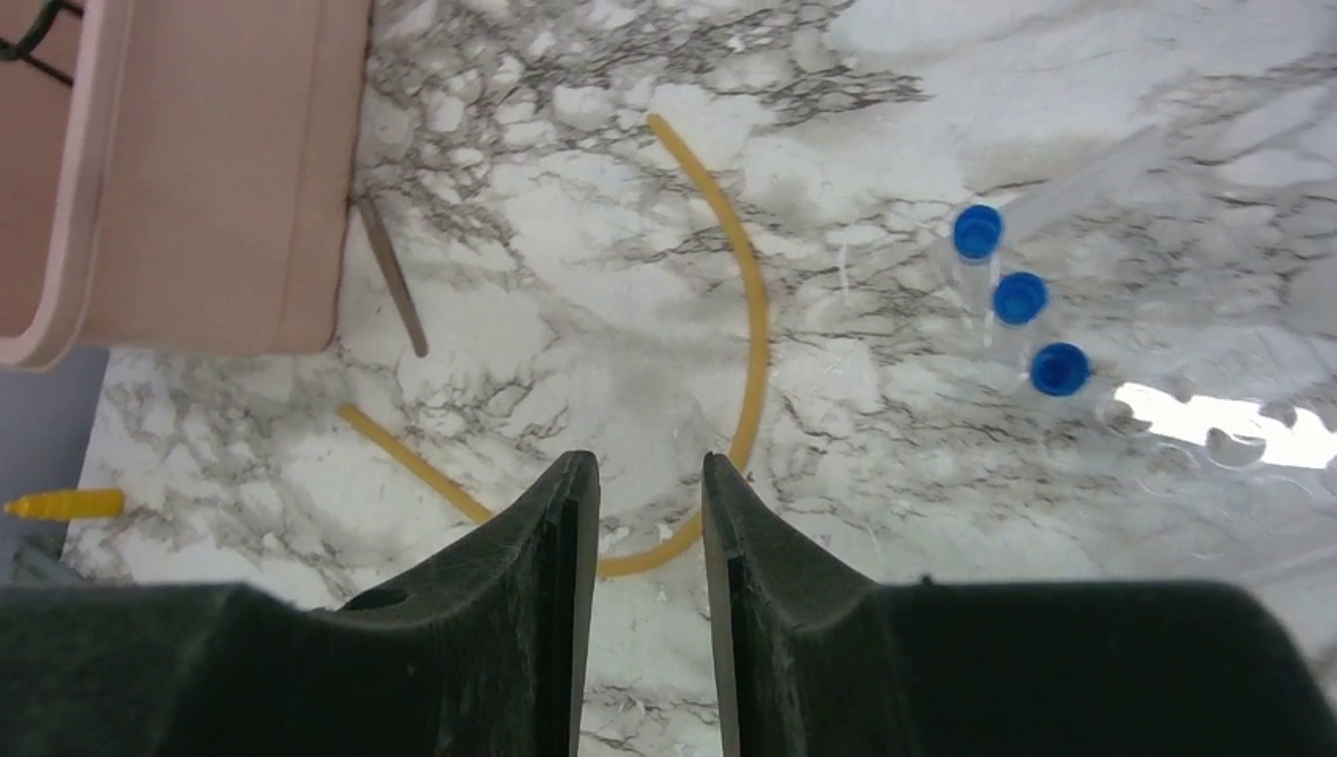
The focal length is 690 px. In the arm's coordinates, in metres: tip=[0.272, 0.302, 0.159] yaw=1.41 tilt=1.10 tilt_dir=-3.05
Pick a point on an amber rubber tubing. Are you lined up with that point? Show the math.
Amber rubber tubing: at (615, 566)
Spot straight below the gripper: (818, 483)
Error right in the picture ~ -0.094 m
Error up in the picture ~ -0.037 m
Picture right, in the arm's axes = (cos(yaw), sin(yaw)) = (cos(1.41), sin(1.41)) = (0.160, 0.987)
Picture up, in the arm's axes = (-sin(yaw), cos(yaw)) = (-0.987, 0.160)
Move = error right * picture right + error up * picture up = -0.094 * (0.160, 0.987) + (-0.037) * (-0.987, 0.160) = (0.021, -0.099) m
New position = tip + move = (0.272, 0.302) + (0.021, -0.099) = (0.293, 0.203) m
Length of the move = sqrt(0.021**2 + (-0.099)**2) = 0.101 m
Lined up (within 0.02 m)? 0.101 >= 0.02, so no
